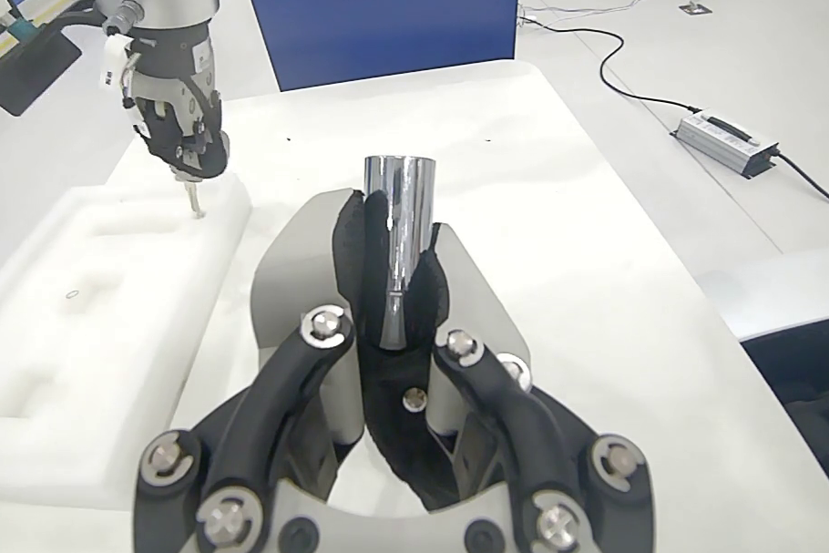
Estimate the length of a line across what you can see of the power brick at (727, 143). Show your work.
Actual span ≈ 29.4 cm
Edge pixels: (681, 120), (772, 166)
Span in the image = √((772 - 681)² + (166 - 120)²) = 102 px
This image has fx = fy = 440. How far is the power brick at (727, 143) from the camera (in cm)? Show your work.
Distance = focal length × actual span / span in the image = 440 × 29.4 / 102 = 126.8 cm
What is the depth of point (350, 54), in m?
0.71
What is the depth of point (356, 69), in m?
0.72
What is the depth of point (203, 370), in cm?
33.8
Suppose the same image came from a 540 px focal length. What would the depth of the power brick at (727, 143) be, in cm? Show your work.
Distance = focal length × actual span / span in the image = 540 × 29.4 / 102 = 155.6 cm
